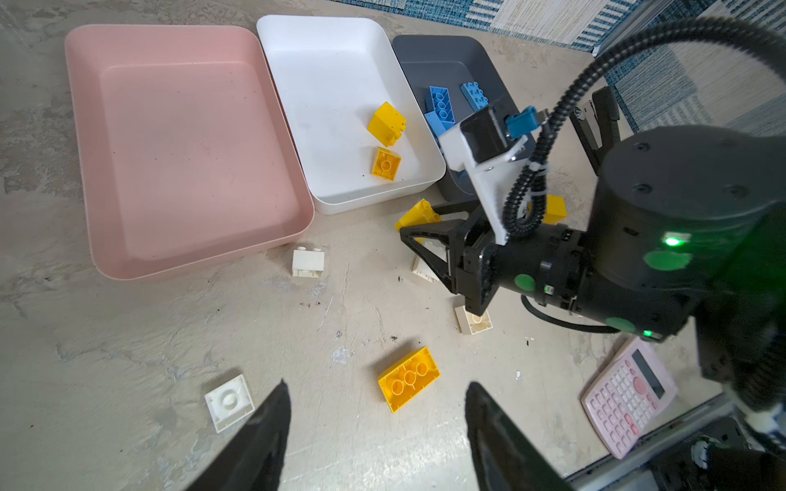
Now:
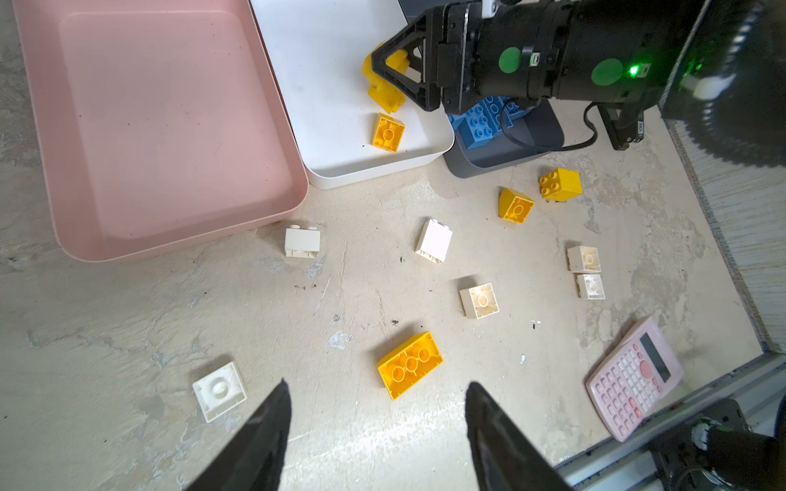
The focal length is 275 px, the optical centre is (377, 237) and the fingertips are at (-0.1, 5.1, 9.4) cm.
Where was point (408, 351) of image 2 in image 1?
[407, 365]
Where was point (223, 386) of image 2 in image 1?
[232, 398]
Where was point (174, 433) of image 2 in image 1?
[185, 444]
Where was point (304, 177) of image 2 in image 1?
[310, 203]
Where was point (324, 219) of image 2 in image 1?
[328, 242]
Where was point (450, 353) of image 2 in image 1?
[447, 368]
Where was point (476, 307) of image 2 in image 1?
[470, 323]
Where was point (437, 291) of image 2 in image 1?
[433, 309]
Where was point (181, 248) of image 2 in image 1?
[198, 268]
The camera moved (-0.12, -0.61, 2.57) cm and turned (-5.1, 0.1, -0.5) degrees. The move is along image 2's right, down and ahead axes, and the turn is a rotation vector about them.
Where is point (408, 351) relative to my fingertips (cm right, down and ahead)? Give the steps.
Same point in image 1: (407, 365)
Lens distortion: small, but non-square pixels can throw off triangulation
Depth ≈ 27.7 cm
Right of the camera ≈ 3.1 cm
Down from the camera ≈ 10.8 cm
Offset = (right, down, depth) − fingertips = (3.1, 10.8, 27.7) − (-0.1, 5.1, 9.4) = (3.2, 5.7, 18.3) cm
Between the fingers? no
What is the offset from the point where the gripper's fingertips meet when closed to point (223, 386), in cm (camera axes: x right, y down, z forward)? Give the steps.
Same point in image 1: (232, 398)
Lens distortion: small, but non-square pixels can throw off triangulation
Depth ≈ 22.7 cm
Right of the camera ≈ -12.7 cm
Down from the camera ≈ 11.6 cm
Offset = (right, down, depth) − fingertips = (-12.7, 11.6, 22.7) − (-0.1, 5.1, 9.4) = (-12.6, 6.5, 13.3) cm
Between the fingers? no
